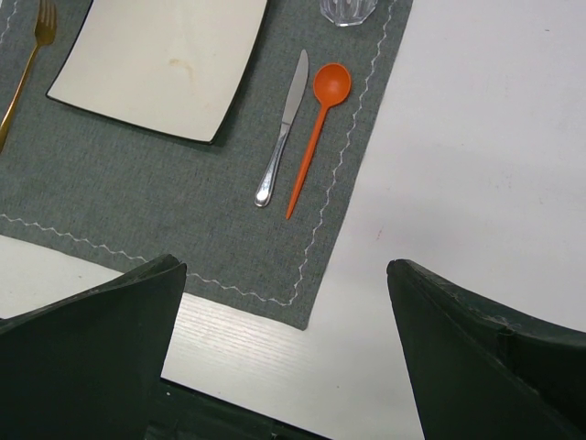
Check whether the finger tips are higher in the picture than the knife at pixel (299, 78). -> No.
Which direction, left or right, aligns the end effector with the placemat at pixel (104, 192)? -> For the placemat at pixel (104, 192), it's left.
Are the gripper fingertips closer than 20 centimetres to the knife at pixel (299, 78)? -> no
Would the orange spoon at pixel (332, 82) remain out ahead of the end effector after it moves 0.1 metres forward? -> yes
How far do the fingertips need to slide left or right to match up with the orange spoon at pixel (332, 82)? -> 0.048 metres to the right, approximately.
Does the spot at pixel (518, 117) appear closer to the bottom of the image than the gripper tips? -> No.
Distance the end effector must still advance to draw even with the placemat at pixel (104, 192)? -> 0.204 metres from the fingertips.
